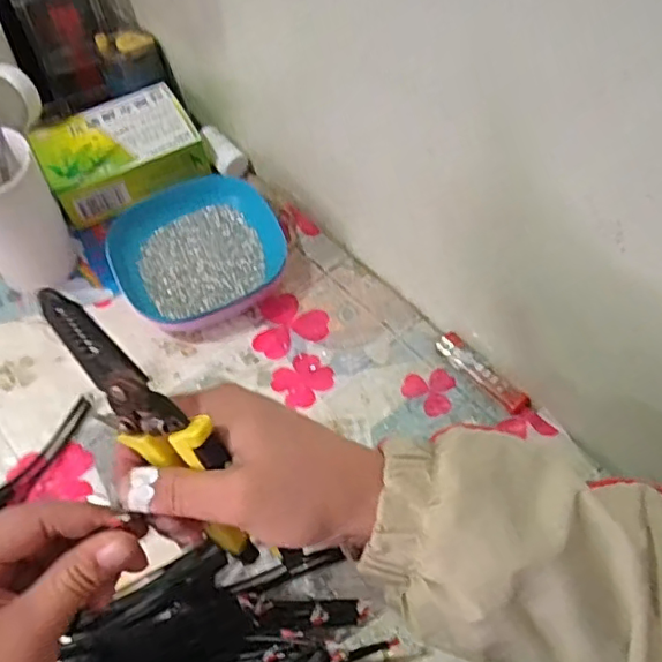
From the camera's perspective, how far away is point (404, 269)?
0.550m

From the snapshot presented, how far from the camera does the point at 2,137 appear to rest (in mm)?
531

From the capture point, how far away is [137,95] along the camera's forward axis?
645 millimetres

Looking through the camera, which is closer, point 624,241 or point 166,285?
point 624,241

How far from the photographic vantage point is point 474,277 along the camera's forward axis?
47.6cm

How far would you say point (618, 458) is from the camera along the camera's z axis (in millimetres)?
456

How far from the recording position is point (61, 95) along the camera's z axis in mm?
689

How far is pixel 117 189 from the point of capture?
2.003 ft

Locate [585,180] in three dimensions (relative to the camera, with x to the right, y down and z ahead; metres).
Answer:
(0.137, -0.081, 0.352)

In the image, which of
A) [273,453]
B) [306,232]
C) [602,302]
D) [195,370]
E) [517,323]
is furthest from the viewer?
[306,232]

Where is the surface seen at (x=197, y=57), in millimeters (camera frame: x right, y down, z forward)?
(-119, -246, 611)

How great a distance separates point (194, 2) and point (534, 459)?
46.2cm

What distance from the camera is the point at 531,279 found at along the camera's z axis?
0.426 m

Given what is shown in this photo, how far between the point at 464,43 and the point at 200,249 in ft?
0.952

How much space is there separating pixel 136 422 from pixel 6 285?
1.211 feet

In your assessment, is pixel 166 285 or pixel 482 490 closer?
pixel 482 490

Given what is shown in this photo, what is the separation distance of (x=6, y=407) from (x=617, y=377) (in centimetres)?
44.9

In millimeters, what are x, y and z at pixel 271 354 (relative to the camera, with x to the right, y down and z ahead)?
(-48, 19, 543)

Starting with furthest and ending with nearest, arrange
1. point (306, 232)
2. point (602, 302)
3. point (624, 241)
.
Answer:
1. point (306, 232)
2. point (602, 302)
3. point (624, 241)

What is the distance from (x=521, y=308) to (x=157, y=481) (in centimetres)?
27.6

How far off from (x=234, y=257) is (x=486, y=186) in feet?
0.815

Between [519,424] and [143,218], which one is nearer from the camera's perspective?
[519,424]

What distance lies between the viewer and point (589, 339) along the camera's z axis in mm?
410
